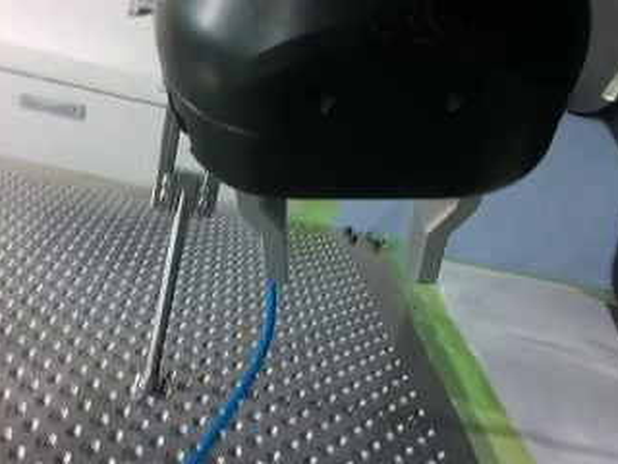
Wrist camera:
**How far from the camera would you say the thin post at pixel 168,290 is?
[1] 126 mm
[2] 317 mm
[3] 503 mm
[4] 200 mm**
[2] 317 mm

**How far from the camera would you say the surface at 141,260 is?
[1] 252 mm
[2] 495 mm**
[2] 495 mm

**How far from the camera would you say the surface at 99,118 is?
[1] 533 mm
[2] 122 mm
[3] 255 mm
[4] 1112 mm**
[4] 1112 mm

